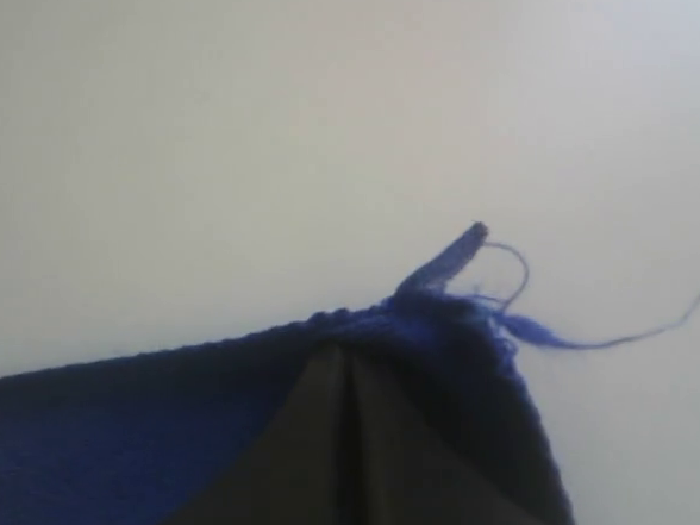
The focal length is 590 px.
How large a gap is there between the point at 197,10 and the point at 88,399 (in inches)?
4.04

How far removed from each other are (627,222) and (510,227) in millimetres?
26

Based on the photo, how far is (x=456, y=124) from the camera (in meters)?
0.143

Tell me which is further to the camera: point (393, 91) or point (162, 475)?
point (393, 91)

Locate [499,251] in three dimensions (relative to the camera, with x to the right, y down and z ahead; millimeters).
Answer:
(34, -2, 133)

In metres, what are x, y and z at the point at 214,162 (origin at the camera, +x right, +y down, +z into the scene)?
(-0.033, -0.025, 0.144)

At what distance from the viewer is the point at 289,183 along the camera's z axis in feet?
0.462

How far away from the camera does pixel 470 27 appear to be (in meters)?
0.150

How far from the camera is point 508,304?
13.0cm

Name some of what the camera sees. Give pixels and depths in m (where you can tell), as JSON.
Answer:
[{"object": "frayed thread", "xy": [542, 332]}, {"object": "towel", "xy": [110, 439], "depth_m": 0.123}]

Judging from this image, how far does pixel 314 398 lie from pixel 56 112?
10.8 centimetres

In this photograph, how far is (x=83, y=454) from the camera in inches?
4.85

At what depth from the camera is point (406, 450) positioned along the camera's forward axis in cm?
8.0

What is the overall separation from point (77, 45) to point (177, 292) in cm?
7.6

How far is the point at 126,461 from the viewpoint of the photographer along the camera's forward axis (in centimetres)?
12.2

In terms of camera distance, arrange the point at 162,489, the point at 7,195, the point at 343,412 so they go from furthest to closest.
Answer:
the point at 7,195 > the point at 162,489 > the point at 343,412

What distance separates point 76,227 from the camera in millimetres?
141
